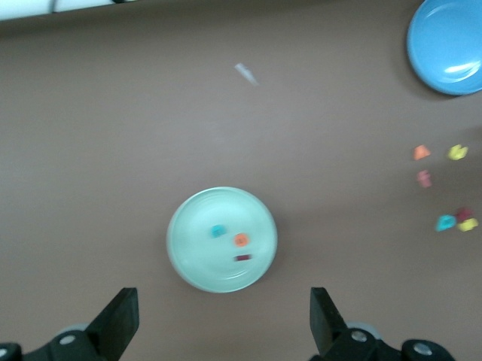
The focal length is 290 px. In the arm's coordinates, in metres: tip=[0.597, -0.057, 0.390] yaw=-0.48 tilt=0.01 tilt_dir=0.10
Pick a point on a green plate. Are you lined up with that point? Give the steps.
Green plate: at (221, 232)
Going straight down, the gripper lands at: (235, 200)
Gap right in the image ≈ -0.028 m
Gap up in the image ≈ -0.062 m
Image right, in the arm's axes = (cos(yaw), sin(yaw)) = (cos(-0.48), sin(-0.48)) = (0.887, -0.462)
Image up, in the arm's axes = (-sin(yaw), cos(yaw)) = (0.462, 0.887)
Move = gap right × image right + gap up × image up = -0.028 × (0.887, -0.462) + (-0.062) × (0.462, 0.887) = (-0.053, -0.042) m
Target = tip + move = (0.597, -0.057) + (-0.053, -0.042) = (0.544, -0.099) m
Length of the move = √((-0.053)² + (-0.042)²) = 0.068 m
Lined up (within 0.02 m)? 0.068 ≥ 0.02, so no
